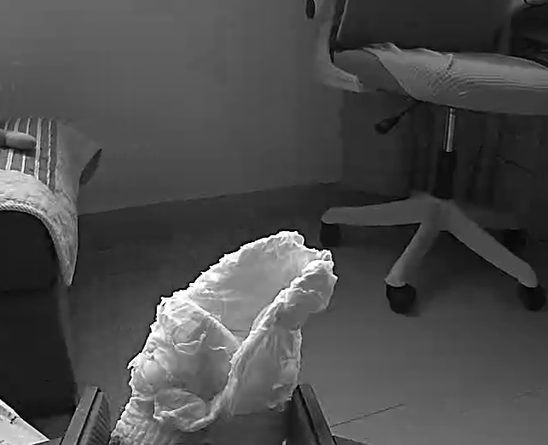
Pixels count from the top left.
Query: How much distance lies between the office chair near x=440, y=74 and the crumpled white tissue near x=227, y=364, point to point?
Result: The distance separating the office chair near x=440, y=74 and the crumpled white tissue near x=227, y=364 is roughly 32.6 in.
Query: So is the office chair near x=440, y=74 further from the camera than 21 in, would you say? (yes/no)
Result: yes
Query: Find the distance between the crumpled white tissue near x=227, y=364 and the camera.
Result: The crumpled white tissue near x=227, y=364 appears at a camera distance of 4.1 in.
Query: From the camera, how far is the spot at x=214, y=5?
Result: Looking through the camera, the spot at x=214, y=5 is about 47.0 in away.
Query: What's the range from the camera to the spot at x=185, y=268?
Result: The distance from the camera to the spot at x=185, y=268 is 46.9 in.
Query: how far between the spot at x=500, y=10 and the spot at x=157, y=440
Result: A straight line from the spot at x=500, y=10 to the spot at x=157, y=440 would be 54.9 in long.
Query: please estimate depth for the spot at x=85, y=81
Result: Seen from the camera, the spot at x=85, y=81 lies at a depth of 45.1 in.
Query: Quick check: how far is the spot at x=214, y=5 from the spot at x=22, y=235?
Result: The spot at x=22, y=235 lies at a distance from the spot at x=214, y=5 of about 32.6 in.
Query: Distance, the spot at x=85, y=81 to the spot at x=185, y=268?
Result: Straight-line distance, the spot at x=85, y=81 to the spot at x=185, y=268: 19.6 in.
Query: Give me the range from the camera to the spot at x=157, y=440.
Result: From the lens, the spot at x=157, y=440 is about 4.0 in away.
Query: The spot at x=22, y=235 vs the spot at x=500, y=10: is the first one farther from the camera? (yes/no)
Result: no
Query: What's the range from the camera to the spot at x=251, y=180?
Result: The camera sees the spot at x=251, y=180 at a depth of 55.4 in.
